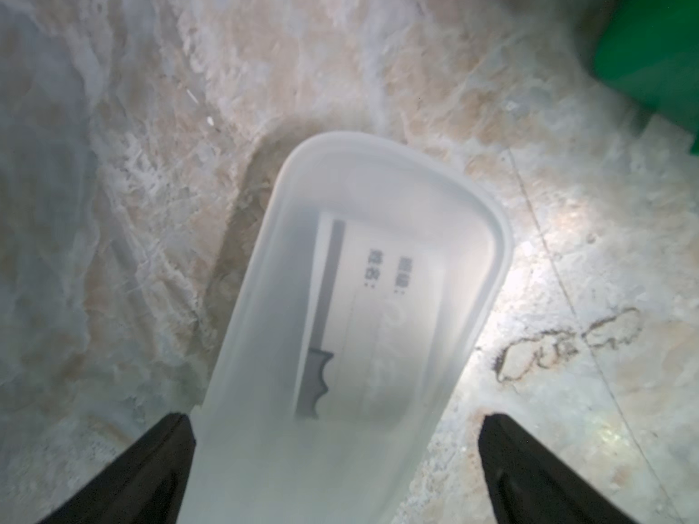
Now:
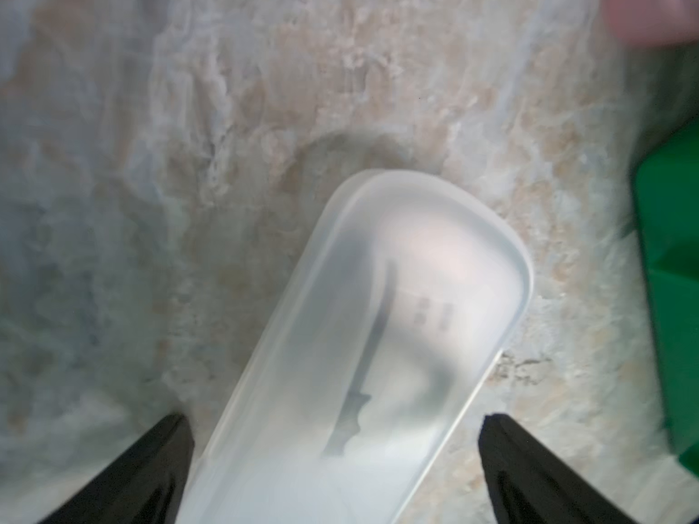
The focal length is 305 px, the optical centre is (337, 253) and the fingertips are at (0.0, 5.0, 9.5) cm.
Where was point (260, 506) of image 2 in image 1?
out of view
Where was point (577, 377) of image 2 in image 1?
out of view
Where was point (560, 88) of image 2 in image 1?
[434, 76]
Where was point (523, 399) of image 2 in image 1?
[623, 364]
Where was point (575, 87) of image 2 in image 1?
[450, 62]
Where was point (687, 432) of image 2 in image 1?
out of view
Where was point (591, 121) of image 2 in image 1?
[494, 71]
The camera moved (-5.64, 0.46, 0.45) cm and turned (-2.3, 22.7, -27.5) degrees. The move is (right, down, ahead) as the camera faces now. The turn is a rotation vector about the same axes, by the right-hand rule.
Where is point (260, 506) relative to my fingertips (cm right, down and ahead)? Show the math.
Same point in image 1: out of view, so can't triangulate
Depth: about 11.2 cm
Right of the camera: about -2.8 cm
Down from the camera: about 8.7 cm
Offset = (right, down, depth) - fingertips = (-2.8, 8.7, 11.2) - (0.0, 5.0, 9.5) = (-2.8, 3.7, 1.7) cm
Between the fingers? no
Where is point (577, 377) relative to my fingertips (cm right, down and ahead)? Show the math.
Same point in image 1: out of view, so can't triangulate
Depth: about 14.5 cm
Right of the camera: about 11.4 cm
Down from the camera: about 5.5 cm
Offset = (right, down, depth) - fingertips = (11.4, 5.5, 14.5) - (0.0, 5.0, 9.5) = (11.4, 0.5, 5.0) cm
Between the fingers? no
